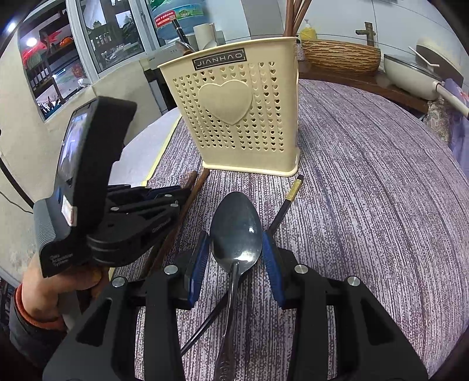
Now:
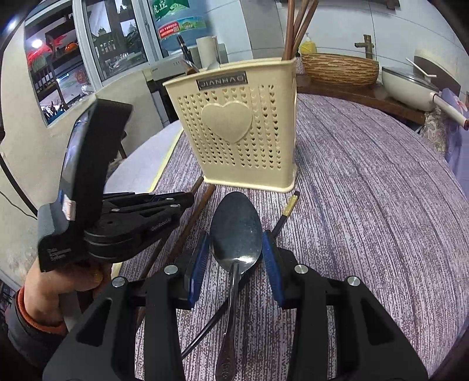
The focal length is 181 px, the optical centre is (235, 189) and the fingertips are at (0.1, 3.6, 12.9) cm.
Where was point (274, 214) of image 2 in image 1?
[277, 199]
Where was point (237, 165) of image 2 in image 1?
[237, 148]
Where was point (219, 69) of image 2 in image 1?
[215, 47]
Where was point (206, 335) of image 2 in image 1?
[206, 329]
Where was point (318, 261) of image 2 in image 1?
[324, 249]
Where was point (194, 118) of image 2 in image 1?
[191, 99]
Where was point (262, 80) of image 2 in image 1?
[262, 56]
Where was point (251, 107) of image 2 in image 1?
[251, 86]
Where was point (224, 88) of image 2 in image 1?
[222, 67]
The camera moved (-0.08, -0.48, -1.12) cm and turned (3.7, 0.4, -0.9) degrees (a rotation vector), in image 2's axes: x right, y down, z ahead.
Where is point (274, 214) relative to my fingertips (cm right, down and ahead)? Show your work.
Same point in image 1: (277, 199)
Lens distortion: small
Without the rotation = (277, 199) rotated by (-3.7, -0.4, 0.9) degrees = (276, 211)
Disparity in y = 211 - 214 = -3 px, too small to triangulate
Depth ~ 19.9 cm
Right of the camera ~ 4.5 cm
Down from the camera ~ 2.8 cm
Offset = (right, down, depth) - fingertips = (4.5, 2.8, 19.9) - (0.1, 3.6, 12.9) = (4.4, -0.8, 7.0) cm
If I closed now, would that point be between the fingertips? no
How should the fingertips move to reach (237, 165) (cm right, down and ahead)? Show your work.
Same point in image 1: (237, 148)
Lens distortion: small
Without the rotation = (237, 148) rotated by (-3.7, -0.4, 0.9) degrees = (236, 160)
Disparity in y = 160 - 165 = -5 px, too small to triangulate
Depth ~ 22.1 cm
Right of the camera = (x - centre x) * depth / focal length = (237 - 235) * 22.1 / 181 = 0.2 cm
Down from the camera = (y - centre y) * depth / focal length = (165 - 189) * 22.1 / 181 = -2.9 cm
Offset = (right, down, depth) - fingertips = (0.2, -2.9, 22.1) - (0.1, 3.6, 12.9) = (0.1, -6.5, 9.2) cm
If I closed now, would that point be between the fingertips? no
